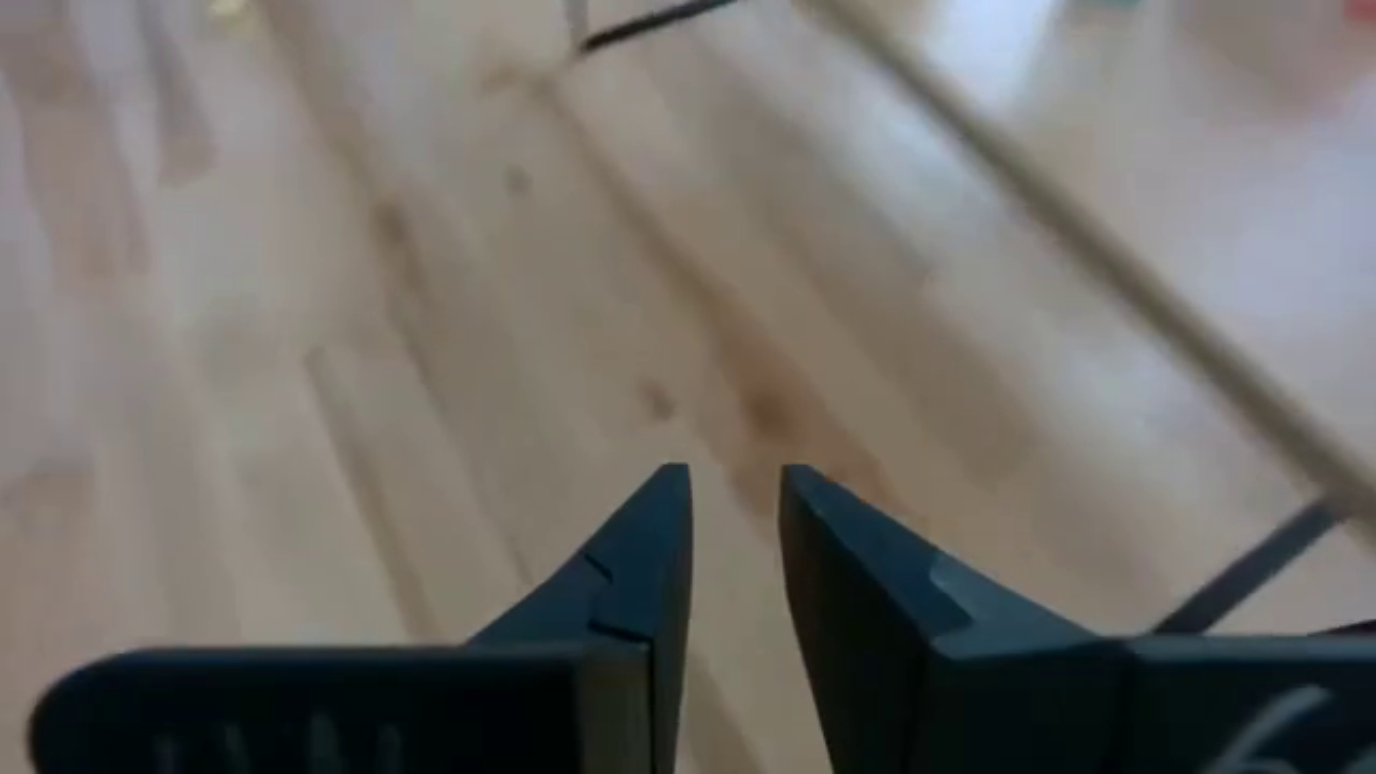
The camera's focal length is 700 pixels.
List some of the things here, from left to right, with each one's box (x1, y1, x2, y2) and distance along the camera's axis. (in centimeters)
- thin wooden stick: [806, 0, 1376, 527]; 28.8 cm
- black strip: [1152, 501, 1339, 634]; 27.0 cm

